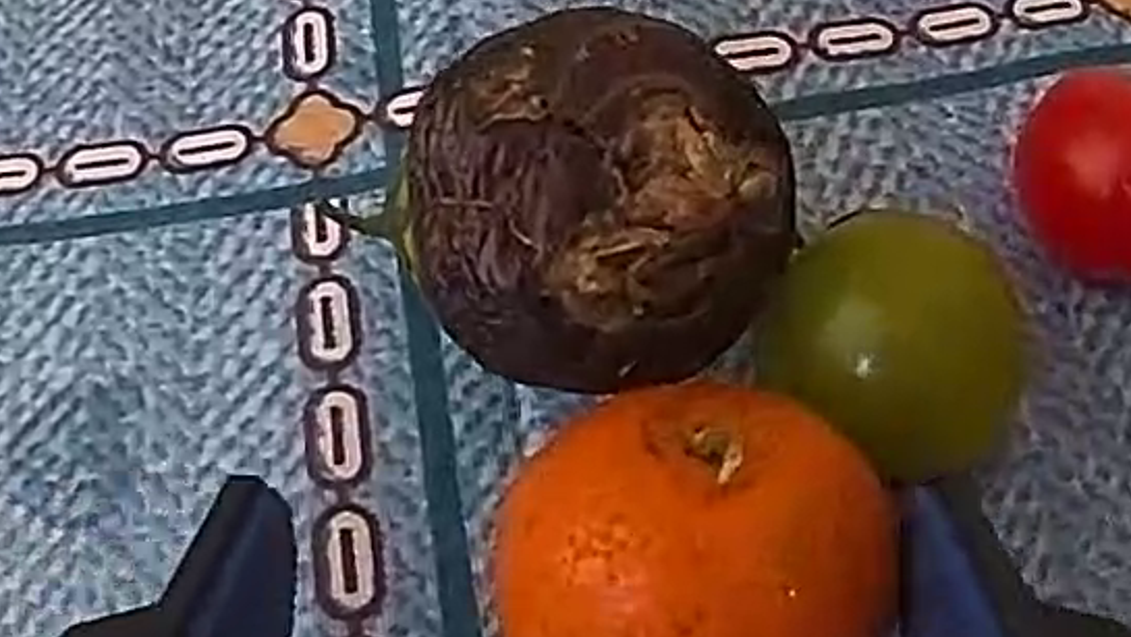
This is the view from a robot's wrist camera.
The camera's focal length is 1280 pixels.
Name the side of the red tomato at [1113, 167] where the green fruit at [893, 326] isn't, right or left.
right
To have a horizontal scan of the image reach the dark brown fruit at [594, 177] only after the green fruit at [893, 326], should it begin at the left or right edge?
right
Viewed upside down, would the green fruit at [893, 326] look lower in the photo than the red tomato at [1113, 167]?
no
An instruction says 'move ___ from the dark brown fruit at [594, 177] to reach the red tomato at [1113, 167]' in the camera's view. Which word would make it wrong, right or left?
left
After a quarter turn clockwise of the image, which of the dark brown fruit at [594, 177] or the green fruit at [893, 326] lies closer to the right edge?
the dark brown fruit
